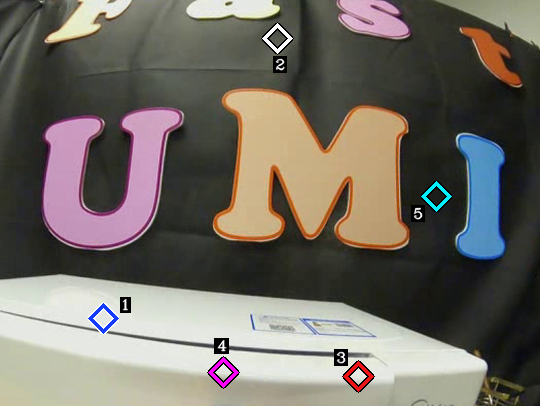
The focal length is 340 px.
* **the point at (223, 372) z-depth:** 12.1 centimetres
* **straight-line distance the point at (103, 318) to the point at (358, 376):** 15.1 centimetres
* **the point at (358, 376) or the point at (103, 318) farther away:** The point at (103, 318)
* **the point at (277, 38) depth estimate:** 63.6 centimetres
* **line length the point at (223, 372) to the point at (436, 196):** 57.1 centimetres
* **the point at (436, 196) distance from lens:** 57.0 centimetres
